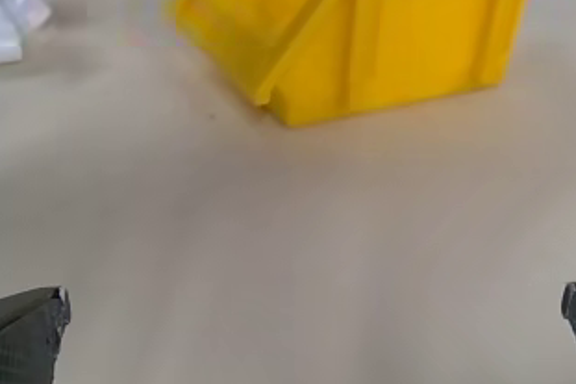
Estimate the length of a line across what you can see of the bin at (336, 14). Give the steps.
True span ≈ 19.0 cm
Edge pixels: (181, 25), (525, 1)
Apparent span = √((525 − 181)² + (25 − 1)²) = 345 px
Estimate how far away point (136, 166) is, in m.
0.340
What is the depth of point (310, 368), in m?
0.246
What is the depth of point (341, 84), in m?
0.372
